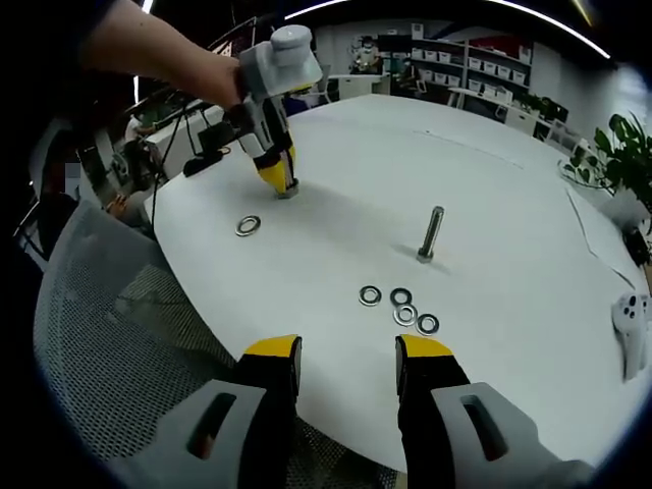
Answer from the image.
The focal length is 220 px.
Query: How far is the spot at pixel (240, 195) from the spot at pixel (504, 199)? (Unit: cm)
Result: In the real scene, the spot at pixel (240, 195) and the spot at pixel (504, 199) are separated by 42.9 cm, point to point.
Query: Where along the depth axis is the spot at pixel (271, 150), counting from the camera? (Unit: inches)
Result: The spot at pixel (271, 150) sits 8.9 in from the camera.
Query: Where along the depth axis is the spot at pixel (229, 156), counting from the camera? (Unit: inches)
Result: Along the camera's viewing axis, the spot at pixel (229, 156) is 18.0 in out.
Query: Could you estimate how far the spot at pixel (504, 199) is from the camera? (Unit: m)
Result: The spot at pixel (504, 199) is at a depth of 0.267 m.
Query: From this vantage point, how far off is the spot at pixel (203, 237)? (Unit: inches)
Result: In this image, the depth of the spot at pixel (203, 237) is roughly 9.9 in.
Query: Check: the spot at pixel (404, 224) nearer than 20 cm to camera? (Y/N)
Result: N.
